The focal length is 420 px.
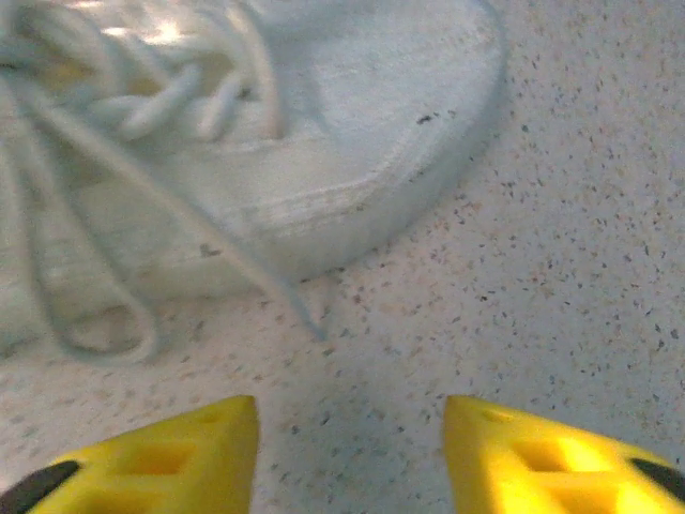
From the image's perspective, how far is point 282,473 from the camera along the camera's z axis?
135 mm

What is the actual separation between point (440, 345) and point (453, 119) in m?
0.080

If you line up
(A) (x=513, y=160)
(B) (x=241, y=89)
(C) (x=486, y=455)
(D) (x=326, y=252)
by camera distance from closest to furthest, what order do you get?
1. (C) (x=486, y=455)
2. (B) (x=241, y=89)
3. (D) (x=326, y=252)
4. (A) (x=513, y=160)

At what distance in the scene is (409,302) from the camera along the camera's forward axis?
0.506ft

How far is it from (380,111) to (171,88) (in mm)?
64

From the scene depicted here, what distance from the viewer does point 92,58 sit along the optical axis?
87mm

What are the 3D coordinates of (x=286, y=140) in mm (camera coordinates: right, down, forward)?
(-16, -34, 117)

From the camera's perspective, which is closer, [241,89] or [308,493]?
[241,89]

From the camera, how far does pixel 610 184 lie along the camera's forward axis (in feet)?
0.607

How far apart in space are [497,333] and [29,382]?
0.515 feet

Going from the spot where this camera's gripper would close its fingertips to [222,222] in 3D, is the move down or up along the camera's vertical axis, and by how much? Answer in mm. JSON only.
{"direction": "up", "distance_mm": 45}

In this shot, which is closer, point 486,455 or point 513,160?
point 486,455

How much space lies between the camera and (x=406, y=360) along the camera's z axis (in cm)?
15.1

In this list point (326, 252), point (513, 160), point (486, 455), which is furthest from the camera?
point (513, 160)

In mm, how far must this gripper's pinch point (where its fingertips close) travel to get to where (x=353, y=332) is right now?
56

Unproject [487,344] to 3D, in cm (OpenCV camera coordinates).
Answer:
(5.5, 3.2, 15.9)

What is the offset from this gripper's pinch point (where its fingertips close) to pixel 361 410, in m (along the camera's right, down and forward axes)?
(0.005, 0.017, 0.051)

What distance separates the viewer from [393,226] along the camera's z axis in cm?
14.1

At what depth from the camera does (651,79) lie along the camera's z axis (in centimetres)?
20.1

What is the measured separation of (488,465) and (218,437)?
0.045 metres

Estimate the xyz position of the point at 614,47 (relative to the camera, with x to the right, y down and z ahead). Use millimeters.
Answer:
(130, -103, 199)

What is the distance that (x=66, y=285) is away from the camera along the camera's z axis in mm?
103

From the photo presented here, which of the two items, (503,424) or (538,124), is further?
(538,124)

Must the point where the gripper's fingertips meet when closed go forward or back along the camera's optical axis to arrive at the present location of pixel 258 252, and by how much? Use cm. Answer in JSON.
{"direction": "forward", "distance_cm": 2.6}

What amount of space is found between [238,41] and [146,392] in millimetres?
105

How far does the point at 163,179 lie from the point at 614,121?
19.6 cm

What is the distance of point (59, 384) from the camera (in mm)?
125
